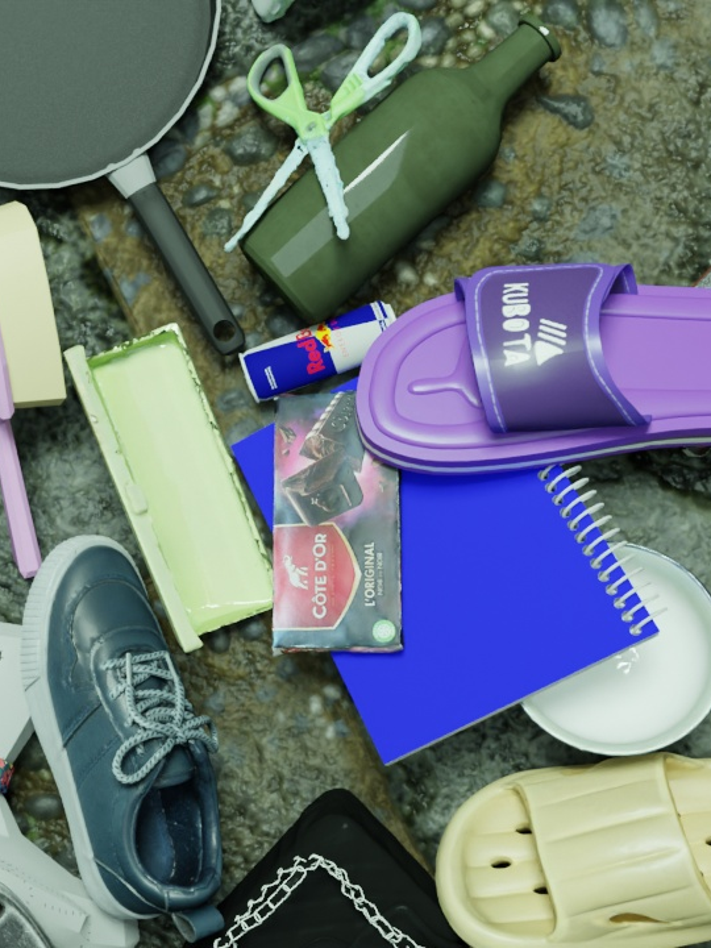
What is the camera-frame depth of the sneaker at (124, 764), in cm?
69.6
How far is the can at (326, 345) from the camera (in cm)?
72.5
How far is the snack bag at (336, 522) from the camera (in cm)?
69.2
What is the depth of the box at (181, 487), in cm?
72.3
